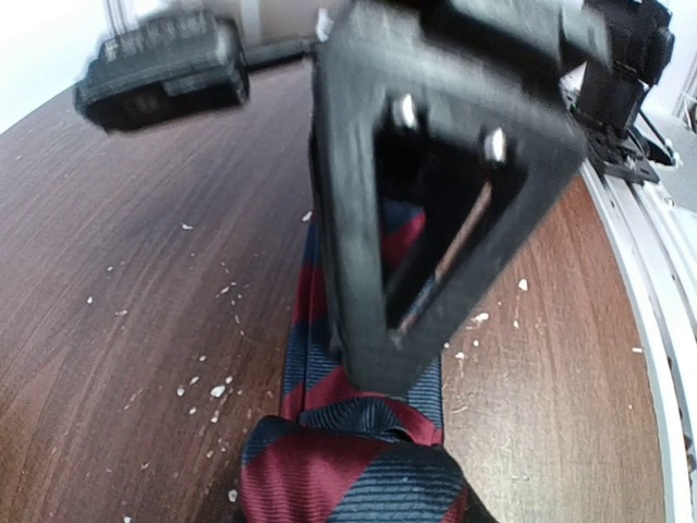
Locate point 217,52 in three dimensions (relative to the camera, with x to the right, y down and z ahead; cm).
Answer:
(-3.7, -5.8, 8.1)

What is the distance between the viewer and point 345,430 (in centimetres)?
10.8

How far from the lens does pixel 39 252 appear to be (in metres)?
0.17

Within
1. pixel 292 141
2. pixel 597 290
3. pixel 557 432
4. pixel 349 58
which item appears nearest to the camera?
pixel 349 58

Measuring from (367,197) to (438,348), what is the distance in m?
0.04

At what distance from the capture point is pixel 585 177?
0.797 ft

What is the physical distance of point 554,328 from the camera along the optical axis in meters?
0.15

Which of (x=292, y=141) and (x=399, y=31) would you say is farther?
(x=292, y=141)

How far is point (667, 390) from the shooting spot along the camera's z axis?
12.4cm

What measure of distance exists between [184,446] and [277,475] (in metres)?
0.07

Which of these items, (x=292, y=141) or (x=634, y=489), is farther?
(x=292, y=141)

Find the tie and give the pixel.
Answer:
(365,463)

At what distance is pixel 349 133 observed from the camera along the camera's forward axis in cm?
6.9

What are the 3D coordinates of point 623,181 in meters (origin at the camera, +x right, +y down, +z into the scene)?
(0.220, -0.076, 0.243)

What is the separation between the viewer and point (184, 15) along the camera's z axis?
3.03 inches

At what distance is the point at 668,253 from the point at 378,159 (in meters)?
0.24

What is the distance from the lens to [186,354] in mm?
136

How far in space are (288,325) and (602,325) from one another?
0.15m
